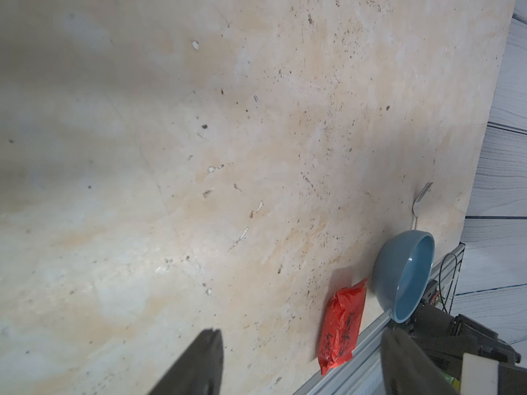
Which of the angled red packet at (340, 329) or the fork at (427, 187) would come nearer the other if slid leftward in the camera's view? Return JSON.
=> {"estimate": "the fork"}
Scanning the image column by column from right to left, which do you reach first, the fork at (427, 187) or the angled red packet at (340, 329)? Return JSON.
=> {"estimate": "the fork"}
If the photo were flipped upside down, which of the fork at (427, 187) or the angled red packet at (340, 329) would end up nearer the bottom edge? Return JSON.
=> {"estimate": "the fork"}
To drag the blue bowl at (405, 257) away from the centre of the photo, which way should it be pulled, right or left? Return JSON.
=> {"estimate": "right"}
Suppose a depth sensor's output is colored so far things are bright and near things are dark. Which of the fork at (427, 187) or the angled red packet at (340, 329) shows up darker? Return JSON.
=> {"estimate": "the angled red packet"}
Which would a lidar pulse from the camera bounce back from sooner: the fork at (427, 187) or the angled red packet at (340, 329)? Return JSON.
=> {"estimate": "the angled red packet"}
